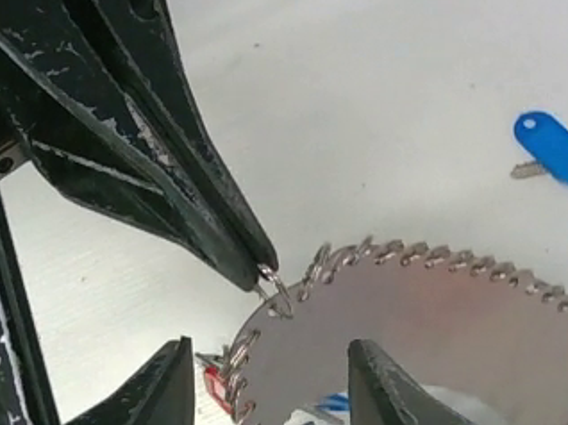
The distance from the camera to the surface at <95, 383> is 35 cm.
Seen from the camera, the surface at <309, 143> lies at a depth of 39 cm.
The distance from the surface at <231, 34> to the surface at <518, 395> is 28 cm.
